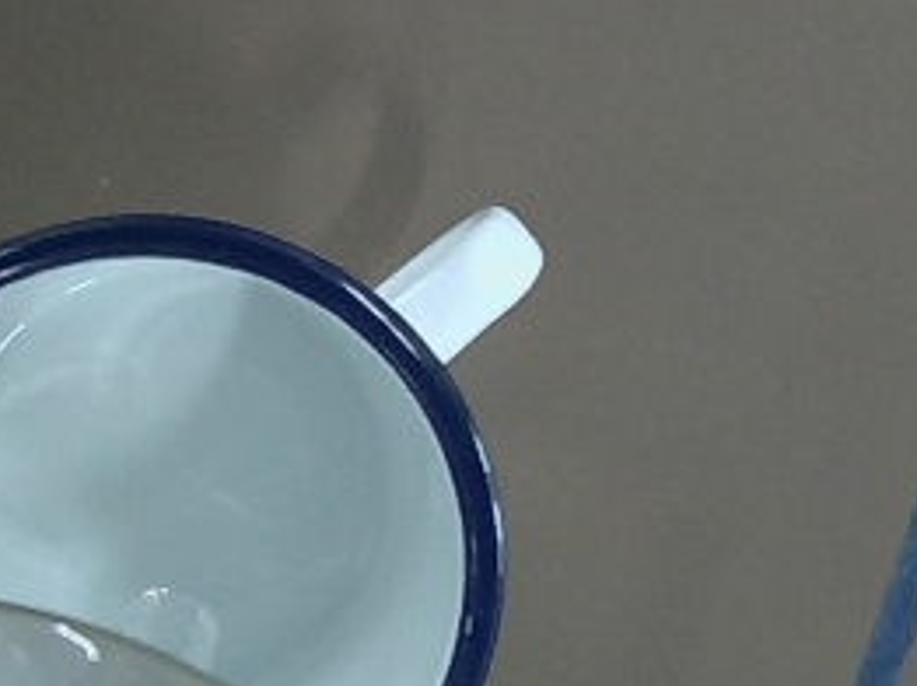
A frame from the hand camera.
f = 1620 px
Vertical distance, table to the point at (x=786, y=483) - 0.0 cm.
